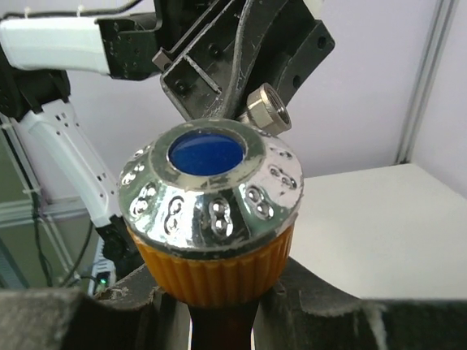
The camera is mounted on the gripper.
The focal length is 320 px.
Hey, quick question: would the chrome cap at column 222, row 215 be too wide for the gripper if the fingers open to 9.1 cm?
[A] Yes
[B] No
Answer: [B]
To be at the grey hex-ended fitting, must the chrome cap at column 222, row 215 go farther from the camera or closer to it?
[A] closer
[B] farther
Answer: [B]
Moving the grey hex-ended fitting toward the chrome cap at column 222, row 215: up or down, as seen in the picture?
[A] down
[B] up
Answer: [A]
